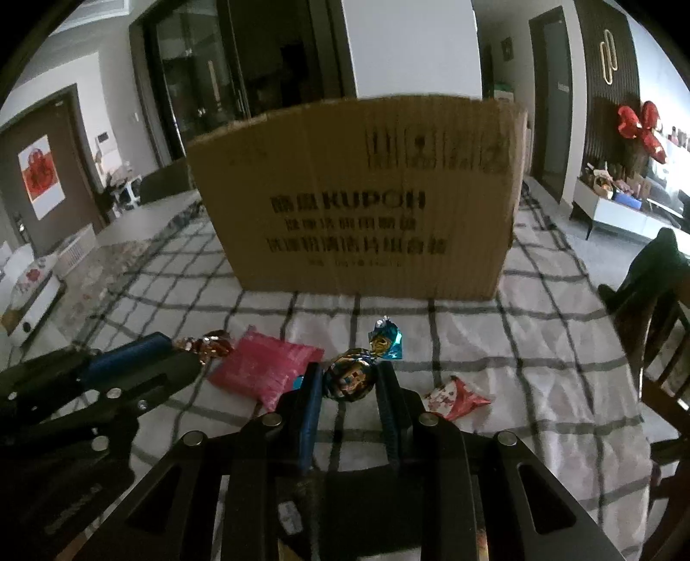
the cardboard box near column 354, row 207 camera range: 6.4 inches
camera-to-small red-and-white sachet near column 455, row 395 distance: 5.1 inches
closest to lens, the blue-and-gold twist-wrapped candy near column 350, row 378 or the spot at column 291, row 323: the blue-and-gold twist-wrapped candy near column 350, row 378
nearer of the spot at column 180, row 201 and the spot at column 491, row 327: the spot at column 491, row 327
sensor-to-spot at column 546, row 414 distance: 4.6 inches
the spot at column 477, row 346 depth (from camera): 6.7 inches
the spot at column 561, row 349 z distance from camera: 5.9 inches
